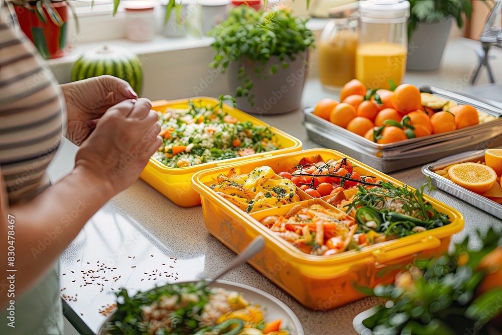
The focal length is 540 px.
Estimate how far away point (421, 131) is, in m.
1.352
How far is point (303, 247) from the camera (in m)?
0.850
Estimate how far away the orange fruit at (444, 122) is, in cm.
137.8
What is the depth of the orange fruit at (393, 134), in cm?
132.4
